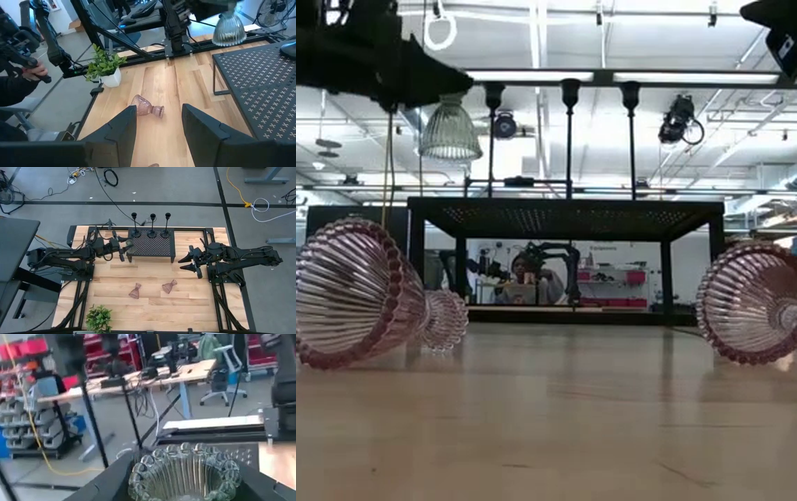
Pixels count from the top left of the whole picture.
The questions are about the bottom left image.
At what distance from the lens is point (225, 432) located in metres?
0.698

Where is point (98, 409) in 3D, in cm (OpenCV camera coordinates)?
(-91.6, -14.9, 451.6)

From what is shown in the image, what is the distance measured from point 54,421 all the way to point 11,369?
0.710 m

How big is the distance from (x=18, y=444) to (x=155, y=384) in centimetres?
209.4

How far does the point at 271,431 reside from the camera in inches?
23.93

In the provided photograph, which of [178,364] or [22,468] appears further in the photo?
[22,468]

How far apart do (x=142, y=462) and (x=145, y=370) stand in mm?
2149

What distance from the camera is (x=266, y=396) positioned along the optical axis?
10.502 ft

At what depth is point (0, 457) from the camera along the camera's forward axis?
3.317 metres

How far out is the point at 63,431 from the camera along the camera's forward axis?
299.2 centimetres

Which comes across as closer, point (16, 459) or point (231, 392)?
point (16, 459)

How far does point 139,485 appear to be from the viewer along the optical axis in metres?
0.085

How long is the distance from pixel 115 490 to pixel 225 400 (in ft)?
11.660

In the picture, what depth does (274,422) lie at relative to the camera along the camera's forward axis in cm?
64.3

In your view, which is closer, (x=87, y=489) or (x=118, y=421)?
(x=87, y=489)

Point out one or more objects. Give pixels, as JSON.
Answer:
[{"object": "glass", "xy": [185, 495]}]

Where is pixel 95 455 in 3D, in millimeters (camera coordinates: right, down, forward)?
(-609, 437, 2778)

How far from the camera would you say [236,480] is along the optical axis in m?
0.079
